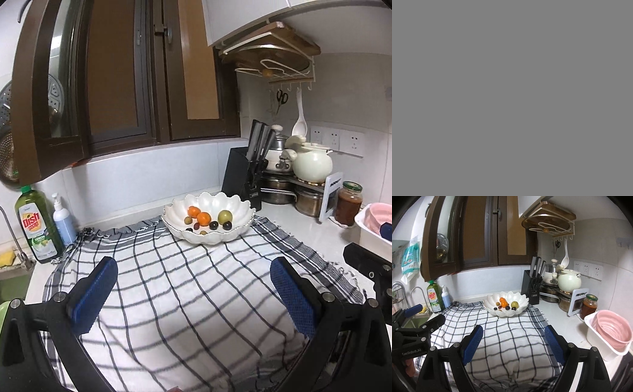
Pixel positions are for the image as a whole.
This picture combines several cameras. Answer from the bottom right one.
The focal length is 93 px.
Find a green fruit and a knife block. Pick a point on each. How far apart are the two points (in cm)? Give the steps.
Green fruit: at (514, 304), depth: about 57.6 cm
Knife block: at (531, 288), depth: about 60.7 cm
Difference in the image plane: about 15.4 cm
Depth difference = 60.7 - 57.6 = 3.1 cm
Distance = sqrt(difference in the image plane^2 + depth difference^2) = sqrt(15.4^2 + 3.1^2) = 15.7 cm
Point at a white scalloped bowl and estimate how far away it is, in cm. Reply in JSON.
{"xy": [489, 302], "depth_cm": 62.3}
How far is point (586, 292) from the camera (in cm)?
46.2
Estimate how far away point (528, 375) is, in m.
0.213
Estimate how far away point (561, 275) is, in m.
0.489
